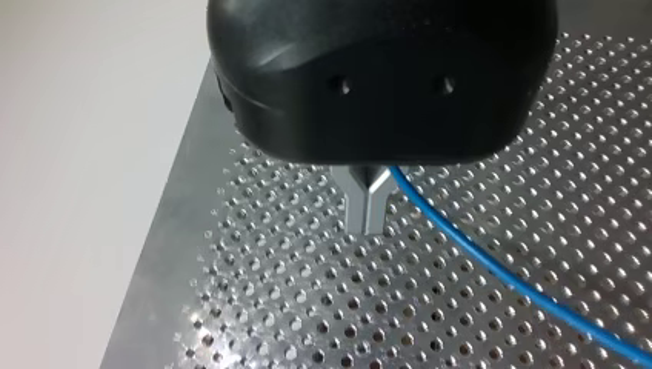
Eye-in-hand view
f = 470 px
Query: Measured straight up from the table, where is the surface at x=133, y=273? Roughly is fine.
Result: 0 in
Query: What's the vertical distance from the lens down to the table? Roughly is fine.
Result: 13 in
